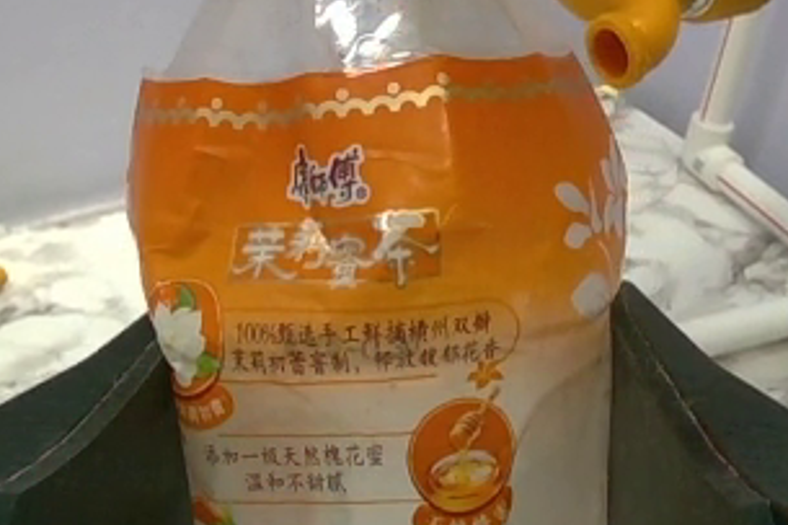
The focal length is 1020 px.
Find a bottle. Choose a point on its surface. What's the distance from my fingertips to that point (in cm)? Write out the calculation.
Where the fingertips would meet: pixel (412, 307), depth ≈ 14.9 cm
Bottle: pixel (378, 184), depth ≈ 10.3 cm
Forward = object depth - fingertip depth = 10.3 - 14.9 = -4.6 cm
Right of the fingertips ≈ -0.1 cm
Down from the fingertips ≈ -1.8 cm
Straight-line distance = √(forward² + right² + down²) = √((-4.6)² + (-0.1)² + (-1.8)²) = 4.9 cm
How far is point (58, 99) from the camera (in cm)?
62.0
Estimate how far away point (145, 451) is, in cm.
10.6
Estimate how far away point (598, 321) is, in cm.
11.7
